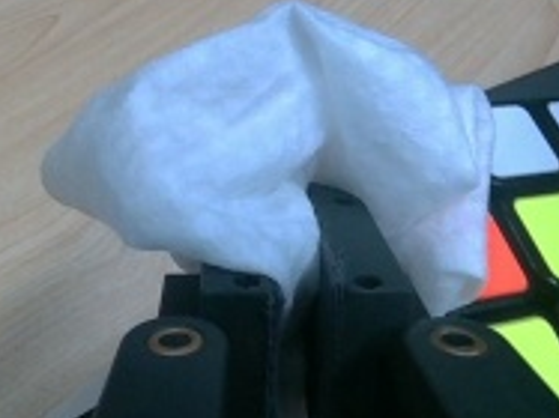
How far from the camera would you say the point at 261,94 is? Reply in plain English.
It's 9 centimetres away.

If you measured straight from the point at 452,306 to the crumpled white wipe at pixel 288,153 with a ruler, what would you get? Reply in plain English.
Roughly 3 centimetres in a straight line.

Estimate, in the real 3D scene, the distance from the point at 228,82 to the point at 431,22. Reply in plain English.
Somewhere around 26 centimetres.

